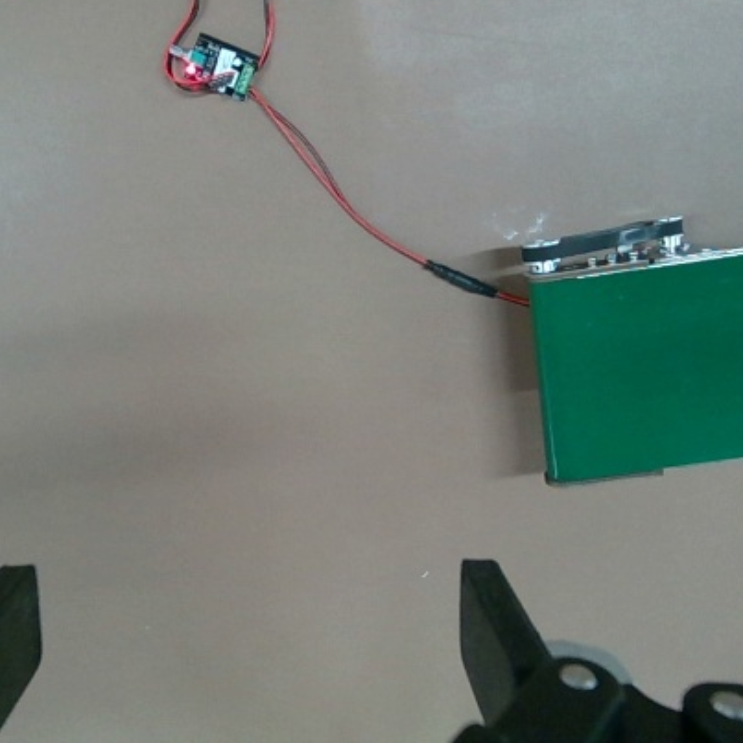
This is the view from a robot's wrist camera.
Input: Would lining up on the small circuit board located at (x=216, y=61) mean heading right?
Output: nope
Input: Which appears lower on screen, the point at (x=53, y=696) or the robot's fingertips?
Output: the point at (x=53, y=696)
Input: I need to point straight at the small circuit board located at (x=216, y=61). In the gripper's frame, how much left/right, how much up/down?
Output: left by 2.0 in, up by 8.4 in
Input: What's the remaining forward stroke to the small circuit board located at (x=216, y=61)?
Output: roughly 15.2 in
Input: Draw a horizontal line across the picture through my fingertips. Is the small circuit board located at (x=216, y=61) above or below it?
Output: above
